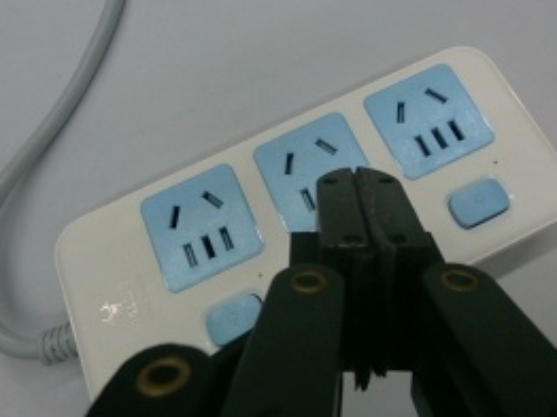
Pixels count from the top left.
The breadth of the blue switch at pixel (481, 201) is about 13 millimeters.
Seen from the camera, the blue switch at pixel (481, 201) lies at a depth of 146 millimeters.
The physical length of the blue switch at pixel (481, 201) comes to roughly 18 millimeters.
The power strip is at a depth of 150 millimeters.
